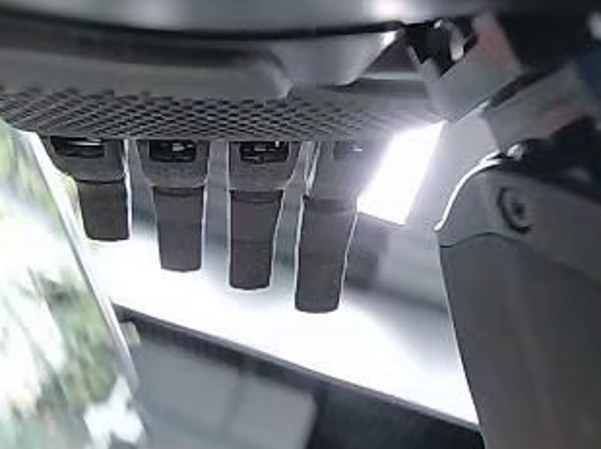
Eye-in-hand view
Report the depth value at the spot at (303, 105).
[1] 1.7 cm
[2] 16.5 cm
[3] 3.6 cm
[4] 7.6 cm
Answer:
[4]
Give me the range from the camera to the spot at (406, 60).
[1] 7.0 cm
[2] 4.9 cm
[3] 10.0 cm
Answer:
[1]
Which one is closer up, the spot at (413, 86) or the spot at (452, 252)?
[1] the spot at (413, 86)
[2] the spot at (452, 252)
Answer:
[1]
For this photo, is the spot at (326, 304) or the spot at (256, 20) closer to the camera?
[1] the spot at (256, 20)
[2] the spot at (326, 304)
Answer:
[1]
